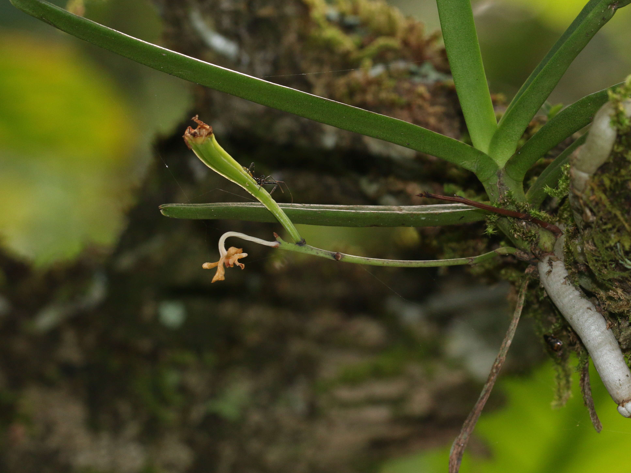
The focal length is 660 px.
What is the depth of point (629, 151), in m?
0.125
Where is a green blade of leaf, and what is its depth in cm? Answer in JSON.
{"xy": [259, 88], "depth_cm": 13.7}
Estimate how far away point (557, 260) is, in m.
0.153
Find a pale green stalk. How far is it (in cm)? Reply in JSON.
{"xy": [362, 258], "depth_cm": 14.6}
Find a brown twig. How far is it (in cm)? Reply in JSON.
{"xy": [484, 394], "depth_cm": 14.9}
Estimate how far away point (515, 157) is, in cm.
15.0
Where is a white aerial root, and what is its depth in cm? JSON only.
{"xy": [606, 352], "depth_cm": 14.3}
